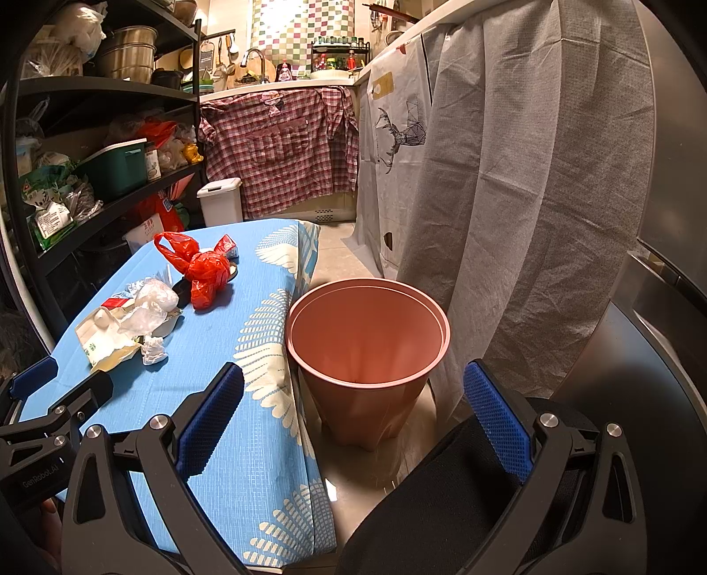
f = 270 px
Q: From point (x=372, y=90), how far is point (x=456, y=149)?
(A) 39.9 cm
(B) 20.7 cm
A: (A) 39.9 cm
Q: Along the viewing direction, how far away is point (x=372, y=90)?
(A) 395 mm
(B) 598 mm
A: (B) 598 mm
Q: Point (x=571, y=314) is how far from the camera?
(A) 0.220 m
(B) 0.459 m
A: (A) 0.220 m
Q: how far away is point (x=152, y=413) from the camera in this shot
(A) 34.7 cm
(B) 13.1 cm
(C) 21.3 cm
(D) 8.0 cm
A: (C) 21.3 cm
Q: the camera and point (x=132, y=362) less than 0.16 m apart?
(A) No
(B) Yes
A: (A) No
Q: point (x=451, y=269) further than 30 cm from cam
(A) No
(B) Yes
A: (B) Yes
